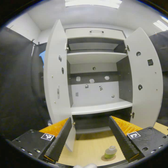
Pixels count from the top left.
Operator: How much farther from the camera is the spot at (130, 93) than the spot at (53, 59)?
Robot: 25.1 centimetres
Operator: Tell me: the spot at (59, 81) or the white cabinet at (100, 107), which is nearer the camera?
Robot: the spot at (59, 81)
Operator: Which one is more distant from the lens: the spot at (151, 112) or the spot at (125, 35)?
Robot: the spot at (125, 35)
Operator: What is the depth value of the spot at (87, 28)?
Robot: 44.4 centimetres
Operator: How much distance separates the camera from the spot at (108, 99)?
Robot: 69.4 centimetres
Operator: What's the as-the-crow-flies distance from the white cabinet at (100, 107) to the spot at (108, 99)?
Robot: 22.4 centimetres
